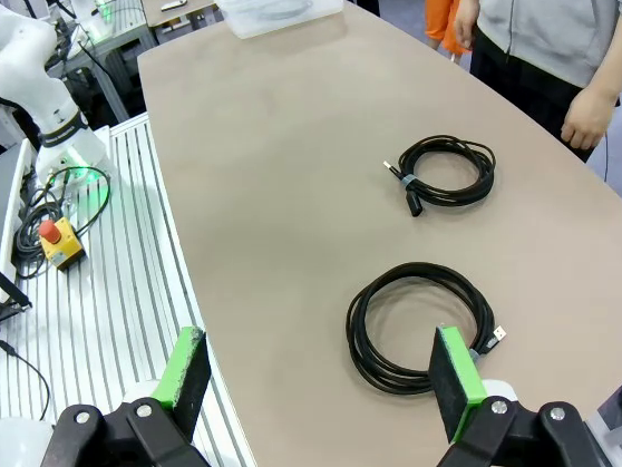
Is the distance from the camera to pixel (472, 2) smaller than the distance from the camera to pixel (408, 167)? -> no
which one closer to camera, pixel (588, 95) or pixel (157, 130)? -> Pixel (588, 95), I think.
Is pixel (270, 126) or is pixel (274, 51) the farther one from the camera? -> Looks like pixel (274, 51).
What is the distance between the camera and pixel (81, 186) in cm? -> 88 cm.
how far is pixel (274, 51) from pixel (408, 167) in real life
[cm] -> Estimated: 49 cm.
